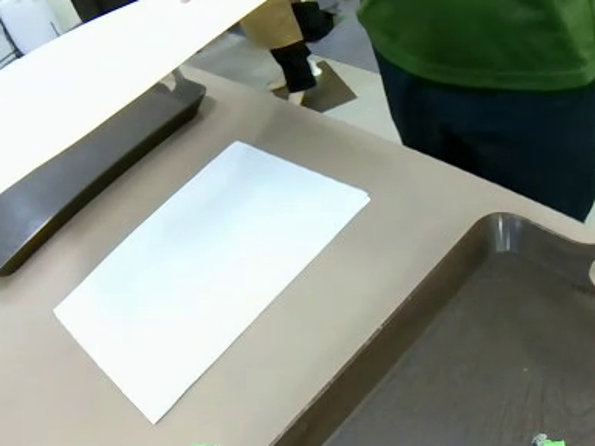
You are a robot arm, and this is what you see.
Pixel column 538, row 231 and pixel column 240, row 75 differ in depth, and the closer of them is pixel column 538, row 231.
Of pixel column 188, row 82 and pixel column 338, row 72, the camera is closer to pixel column 188, row 82.
The depth of pixel column 377, row 0 is 62.2 centimetres.
